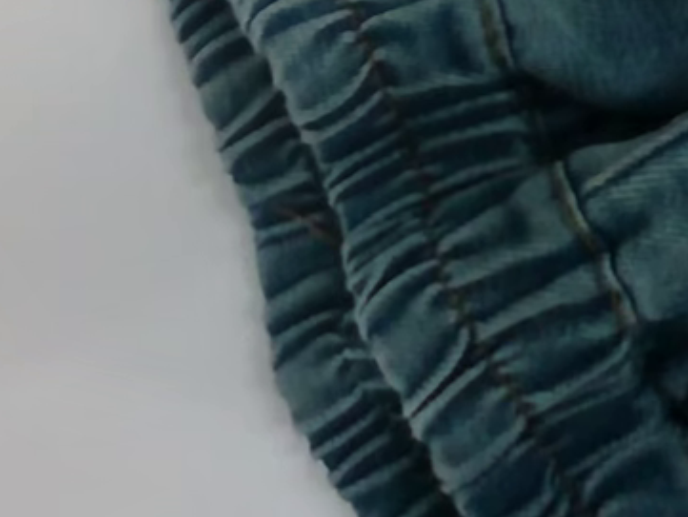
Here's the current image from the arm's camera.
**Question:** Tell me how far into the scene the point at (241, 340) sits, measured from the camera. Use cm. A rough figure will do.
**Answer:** 23 cm

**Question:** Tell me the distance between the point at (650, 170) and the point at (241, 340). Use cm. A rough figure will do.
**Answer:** 9 cm

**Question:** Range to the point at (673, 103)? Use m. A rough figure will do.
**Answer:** 0.21 m

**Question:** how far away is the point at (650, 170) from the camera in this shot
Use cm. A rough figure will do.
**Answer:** 20 cm

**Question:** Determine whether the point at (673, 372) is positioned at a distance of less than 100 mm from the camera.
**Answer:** No

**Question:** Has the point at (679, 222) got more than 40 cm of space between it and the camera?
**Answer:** No

